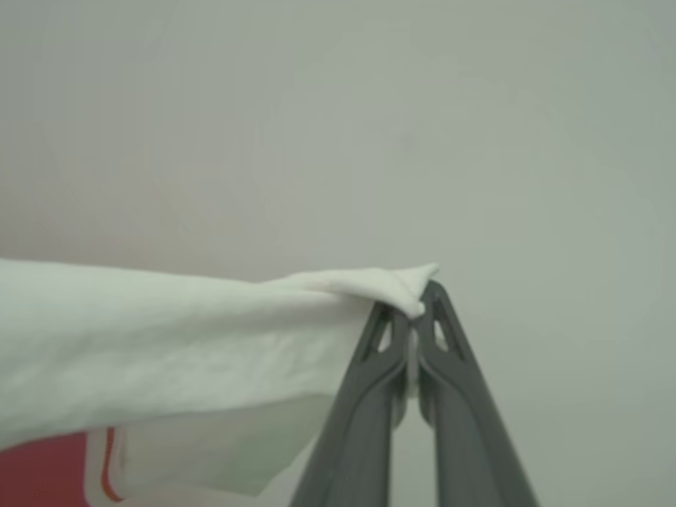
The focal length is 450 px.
Using depth, how far is the spot at 236,123 from the spot at 430,36, in centimetres? Roughly is fine. Answer in JSON.
Answer: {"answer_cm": 15}
Need depth of the spot at 603,357 from the camera. (in centimetres) Roughly is fine. Answer in JSON.
Answer: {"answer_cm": 32}
Range to the spot at 516,207, in centimetres? Roughly is fine. Answer in JSON.
Answer: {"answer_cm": 29}
depth check: the spot at 39,246 vs the spot at 628,27, which is farther
Answer in JSON.
Answer: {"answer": "spot at 39,246"}
Please tell me the depth of the spot at 236,123 as seen from the camera. (in centimetres) Roughly is fine. Answer in JSON.
Answer: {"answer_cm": 30}
Is the camera more than 70 cm away from the spot at 620,342? Answer in JSON.
Answer: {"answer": false}
does the spot at 430,36 exceed 23 cm in distance from the camera
Answer in JSON.
Answer: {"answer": true}
